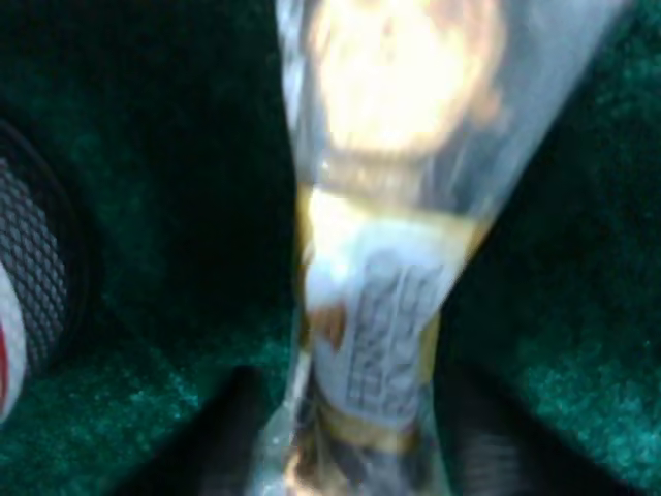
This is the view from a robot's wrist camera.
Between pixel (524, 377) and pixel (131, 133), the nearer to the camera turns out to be pixel (131, 133).
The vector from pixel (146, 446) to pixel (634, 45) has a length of 15 centimetres.
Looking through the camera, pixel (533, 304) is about 14 centimetres away.
